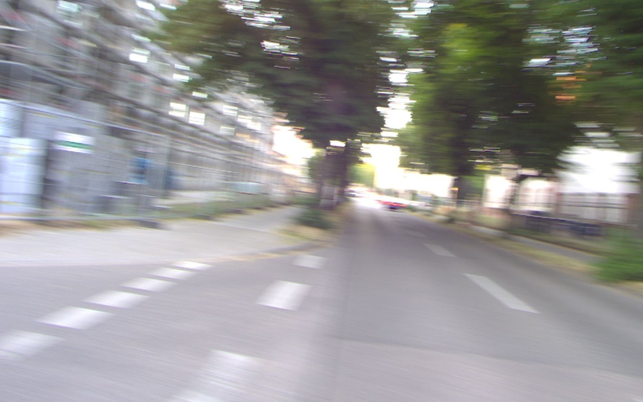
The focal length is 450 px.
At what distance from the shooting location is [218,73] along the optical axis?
49.1 ft

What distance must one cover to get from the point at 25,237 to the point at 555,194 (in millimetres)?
46271

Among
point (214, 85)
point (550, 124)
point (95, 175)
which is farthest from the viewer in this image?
point (550, 124)

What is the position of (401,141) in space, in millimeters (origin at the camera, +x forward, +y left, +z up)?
(55389, -9947, 7070)

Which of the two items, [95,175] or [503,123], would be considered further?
[503,123]

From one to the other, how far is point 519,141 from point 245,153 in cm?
3927

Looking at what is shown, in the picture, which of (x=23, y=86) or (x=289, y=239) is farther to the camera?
(x=23, y=86)

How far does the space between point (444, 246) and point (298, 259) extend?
865 cm

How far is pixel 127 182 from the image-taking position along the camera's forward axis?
16623 mm

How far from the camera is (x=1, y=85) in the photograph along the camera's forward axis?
16.5m

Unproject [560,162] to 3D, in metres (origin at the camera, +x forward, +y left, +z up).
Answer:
(19.00, -10.31, 1.62)

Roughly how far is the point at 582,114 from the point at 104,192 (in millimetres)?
18472

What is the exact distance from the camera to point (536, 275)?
37.6 ft

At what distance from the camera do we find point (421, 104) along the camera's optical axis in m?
28.8

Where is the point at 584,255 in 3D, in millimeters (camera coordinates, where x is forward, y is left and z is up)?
(19776, -11760, -2321)

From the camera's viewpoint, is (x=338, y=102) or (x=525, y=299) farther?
(x=338, y=102)

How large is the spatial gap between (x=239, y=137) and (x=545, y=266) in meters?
41.5

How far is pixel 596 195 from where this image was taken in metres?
35.9

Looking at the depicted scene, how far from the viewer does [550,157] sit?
62.0 ft

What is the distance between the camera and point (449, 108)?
1092 inches

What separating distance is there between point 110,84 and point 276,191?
445 inches

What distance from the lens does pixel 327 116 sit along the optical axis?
49.3ft

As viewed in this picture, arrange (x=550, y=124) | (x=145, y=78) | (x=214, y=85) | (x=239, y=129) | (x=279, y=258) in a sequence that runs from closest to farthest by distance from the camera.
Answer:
(x=279, y=258) → (x=214, y=85) → (x=550, y=124) → (x=145, y=78) → (x=239, y=129)
